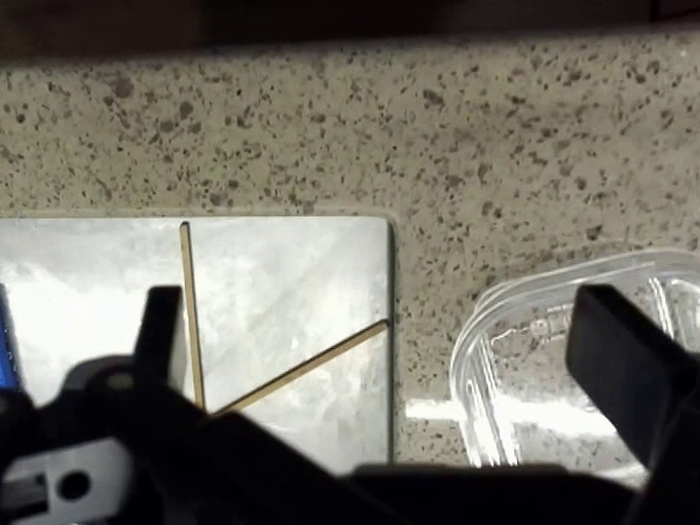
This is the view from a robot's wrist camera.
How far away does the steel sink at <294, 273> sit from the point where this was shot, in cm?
55.9 centimetres

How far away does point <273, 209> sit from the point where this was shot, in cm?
38.9 centimetres

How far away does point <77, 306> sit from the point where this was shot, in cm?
57.8 centimetres

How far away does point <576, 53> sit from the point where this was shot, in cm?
36.5 centimetres

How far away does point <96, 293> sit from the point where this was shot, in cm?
57.5 centimetres

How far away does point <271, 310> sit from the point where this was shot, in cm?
56.7 centimetres

